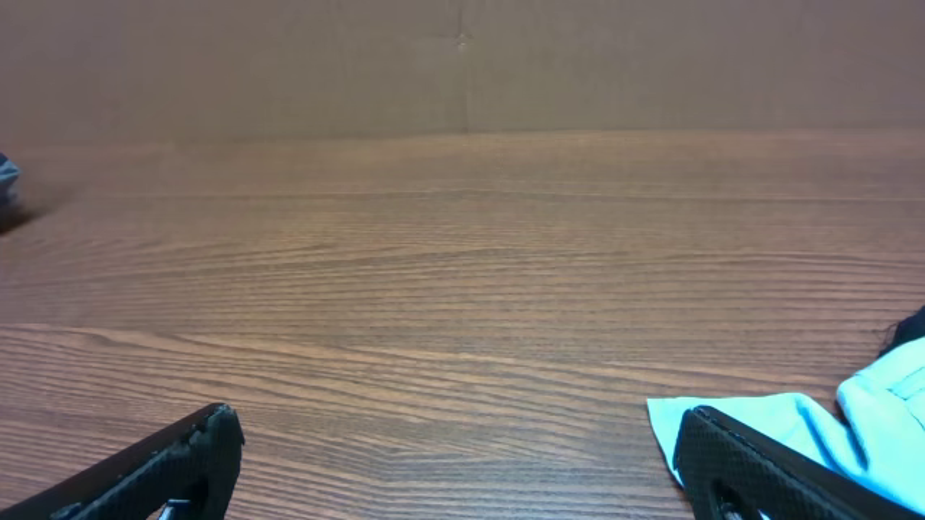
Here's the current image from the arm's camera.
Along the gripper's pointing direction, would the sky-blue cloth near (869, 448) lie beyond a 13cm advance?
No
From the end effector's own viewpoint, up or down to point at the sky-blue cloth near (869, 448)?
Down
From the jaws, how far left or right is the sky-blue cloth near (869, 448)?
Right: 19.9cm
